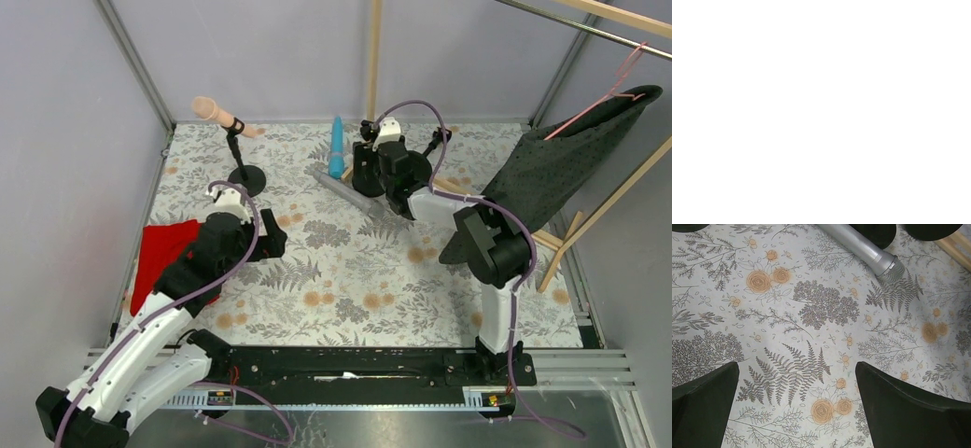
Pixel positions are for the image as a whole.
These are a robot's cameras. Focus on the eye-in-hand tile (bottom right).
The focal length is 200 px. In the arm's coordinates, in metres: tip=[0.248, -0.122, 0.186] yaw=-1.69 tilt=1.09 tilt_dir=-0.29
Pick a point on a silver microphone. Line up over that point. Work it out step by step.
Silver microphone: pixel (866, 250)
Going straight down, the gripper lands at: (765, 370)
Offset right in the image ≈ 0.173 m
Offset up in the image ≈ 0.220 m
Image right, in the arm's axes = (cos(yaw), sin(yaw)) = (cos(-1.69), sin(-1.69)) = (-0.119, -0.993)
Image up, in the arm's axes = (-sin(yaw), cos(yaw)) = (0.993, -0.119)
Move = offset right × image right + offset up × image up = 0.173 × (-0.119, -0.993) + 0.220 × (0.993, -0.119) = (0.198, -0.198) m
Target = tip + move = (0.248, -0.122) + (0.198, -0.198) = (0.446, -0.320) m
Distance to move = √(0.198² + (-0.198)²) = 0.280 m
Lined up before moving (within 0.02 m)? 0.280 ≥ 0.02, so no
